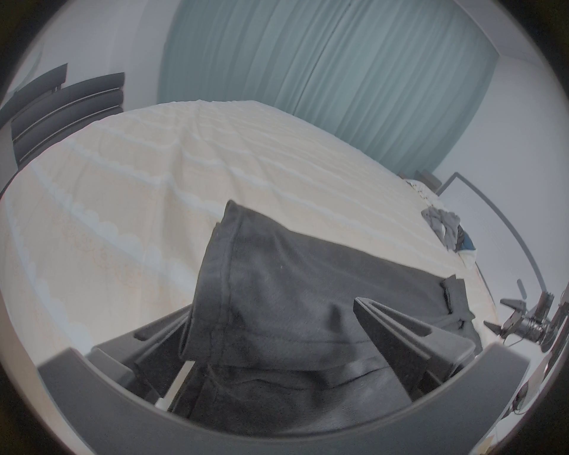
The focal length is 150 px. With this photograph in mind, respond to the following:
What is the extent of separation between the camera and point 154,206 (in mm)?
112

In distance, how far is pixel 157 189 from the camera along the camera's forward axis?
124 mm

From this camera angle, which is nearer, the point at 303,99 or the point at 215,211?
the point at 215,211

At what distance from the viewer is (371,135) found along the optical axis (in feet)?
3.974

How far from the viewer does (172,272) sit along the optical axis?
3.55 inches

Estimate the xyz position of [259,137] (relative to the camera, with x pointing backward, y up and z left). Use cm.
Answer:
(-33.0, 21.5, 5.9)

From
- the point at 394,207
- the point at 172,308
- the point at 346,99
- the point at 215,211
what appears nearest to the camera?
the point at 172,308

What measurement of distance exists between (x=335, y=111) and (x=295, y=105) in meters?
0.369

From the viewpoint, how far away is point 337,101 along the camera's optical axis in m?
1.066

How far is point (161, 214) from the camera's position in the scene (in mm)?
112

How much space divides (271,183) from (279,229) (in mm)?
94

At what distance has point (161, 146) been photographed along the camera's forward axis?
0.169 metres

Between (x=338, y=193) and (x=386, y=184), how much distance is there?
1.482 ft

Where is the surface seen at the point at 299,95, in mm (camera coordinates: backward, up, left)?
(-1076, 1150, -136)

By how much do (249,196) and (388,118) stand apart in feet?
5.467

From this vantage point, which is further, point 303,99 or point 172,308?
point 303,99

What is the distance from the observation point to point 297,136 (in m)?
0.484

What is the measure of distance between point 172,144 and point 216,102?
21.92 inches

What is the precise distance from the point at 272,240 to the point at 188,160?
0.156 m

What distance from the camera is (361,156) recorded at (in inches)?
33.38

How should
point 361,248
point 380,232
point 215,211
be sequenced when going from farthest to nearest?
point 380,232
point 361,248
point 215,211

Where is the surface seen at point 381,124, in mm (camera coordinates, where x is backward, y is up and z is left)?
(-1116, 973, -918)
